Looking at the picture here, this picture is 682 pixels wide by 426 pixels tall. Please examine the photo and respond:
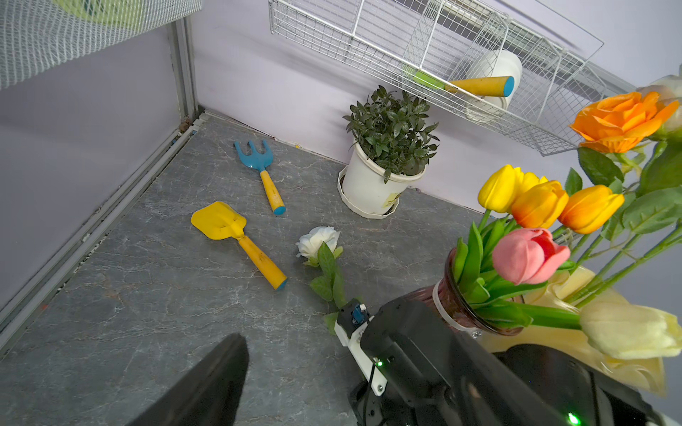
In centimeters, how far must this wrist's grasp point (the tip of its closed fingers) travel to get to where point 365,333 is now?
12.7

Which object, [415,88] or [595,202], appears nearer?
[595,202]

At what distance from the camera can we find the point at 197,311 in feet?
1.127

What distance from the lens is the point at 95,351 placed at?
28.5 centimetres

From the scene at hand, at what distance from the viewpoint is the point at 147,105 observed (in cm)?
47.2

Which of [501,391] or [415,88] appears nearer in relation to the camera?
[501,391]

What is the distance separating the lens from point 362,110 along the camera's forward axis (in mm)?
450

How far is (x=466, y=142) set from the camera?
62.6cm

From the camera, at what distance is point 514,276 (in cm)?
17.6

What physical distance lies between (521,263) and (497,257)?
20 mm

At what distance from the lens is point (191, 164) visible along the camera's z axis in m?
0.487

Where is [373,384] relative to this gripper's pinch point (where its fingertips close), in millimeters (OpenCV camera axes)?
(31, 120, 153)

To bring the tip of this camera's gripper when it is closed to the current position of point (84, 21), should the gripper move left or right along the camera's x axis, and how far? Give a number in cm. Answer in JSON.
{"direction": "left", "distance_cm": 19.2}

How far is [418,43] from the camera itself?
0.474 metres

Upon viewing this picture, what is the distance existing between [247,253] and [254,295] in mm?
65

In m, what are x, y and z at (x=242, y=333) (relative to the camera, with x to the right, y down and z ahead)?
(-0.148, 0.168, 0.346)

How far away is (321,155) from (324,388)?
19.97 inches

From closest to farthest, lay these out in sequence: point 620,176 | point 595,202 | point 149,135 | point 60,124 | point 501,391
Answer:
1. point 501,391
2. point 595,202
3. point 620,176
4. point 60,124
5. point 149,135

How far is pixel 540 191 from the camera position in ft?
0.668

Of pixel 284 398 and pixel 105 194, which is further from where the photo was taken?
pixel 105 194

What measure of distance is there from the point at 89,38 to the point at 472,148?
2.296 feet

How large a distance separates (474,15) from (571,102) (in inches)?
12.22

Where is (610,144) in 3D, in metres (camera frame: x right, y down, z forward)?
(0.296, -0.068, 0.264)

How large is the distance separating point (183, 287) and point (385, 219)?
420mm

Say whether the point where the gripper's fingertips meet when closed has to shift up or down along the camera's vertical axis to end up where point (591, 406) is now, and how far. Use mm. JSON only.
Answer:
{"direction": "down", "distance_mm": 55}

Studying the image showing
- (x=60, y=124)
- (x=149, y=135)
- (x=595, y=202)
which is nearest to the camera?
(x=595, y=202)

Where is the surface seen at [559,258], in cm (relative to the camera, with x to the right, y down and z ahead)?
(14.5, 3.1, 16.1)
